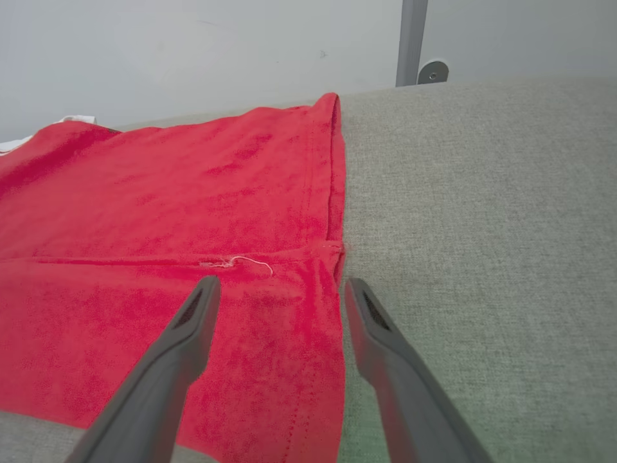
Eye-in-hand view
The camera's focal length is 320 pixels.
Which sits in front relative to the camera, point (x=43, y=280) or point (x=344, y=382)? point (x=344, y=382)
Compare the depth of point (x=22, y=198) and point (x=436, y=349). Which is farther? point (x=22, y=198)
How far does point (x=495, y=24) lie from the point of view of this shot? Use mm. 489
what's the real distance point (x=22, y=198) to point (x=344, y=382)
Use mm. 292
